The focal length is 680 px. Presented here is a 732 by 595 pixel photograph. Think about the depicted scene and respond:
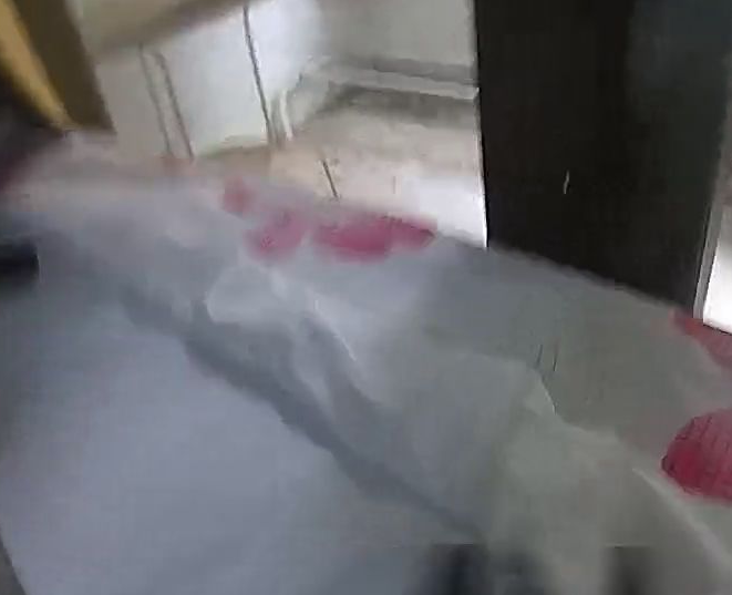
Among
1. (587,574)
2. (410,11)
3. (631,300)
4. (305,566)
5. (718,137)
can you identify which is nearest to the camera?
(587,574)

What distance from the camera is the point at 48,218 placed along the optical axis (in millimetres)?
360

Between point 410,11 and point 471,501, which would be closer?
point 471,501

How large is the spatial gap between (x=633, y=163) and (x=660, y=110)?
0.089ft

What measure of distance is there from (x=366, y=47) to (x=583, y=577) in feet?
6.756

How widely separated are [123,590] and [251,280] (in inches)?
5.43

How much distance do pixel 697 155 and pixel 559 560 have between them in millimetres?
189

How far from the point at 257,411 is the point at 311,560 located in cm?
6.2

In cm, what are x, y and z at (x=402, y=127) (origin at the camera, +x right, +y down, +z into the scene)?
(8.5, -46.4, 183.5)

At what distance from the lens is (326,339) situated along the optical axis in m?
0.228

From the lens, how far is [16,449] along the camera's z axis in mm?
209

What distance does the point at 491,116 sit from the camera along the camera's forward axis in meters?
0.289

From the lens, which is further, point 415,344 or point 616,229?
point 616,229

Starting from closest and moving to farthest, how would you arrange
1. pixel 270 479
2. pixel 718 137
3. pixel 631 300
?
pixel 270 479 < pixel 631 300 < pixel 718 137

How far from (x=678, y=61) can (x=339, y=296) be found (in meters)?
0.156

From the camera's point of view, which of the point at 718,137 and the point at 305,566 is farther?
the point at 718,137

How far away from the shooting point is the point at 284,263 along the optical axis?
27.9 cm

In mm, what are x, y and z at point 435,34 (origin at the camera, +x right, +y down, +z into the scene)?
(164, -752, 1849)

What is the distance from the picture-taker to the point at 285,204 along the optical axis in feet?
1.030

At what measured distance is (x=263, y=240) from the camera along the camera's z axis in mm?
295

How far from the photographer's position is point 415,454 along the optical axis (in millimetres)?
185

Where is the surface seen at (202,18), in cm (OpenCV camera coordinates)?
(-25.6, -40.6, 92.2)

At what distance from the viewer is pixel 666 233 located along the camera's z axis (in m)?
0.280
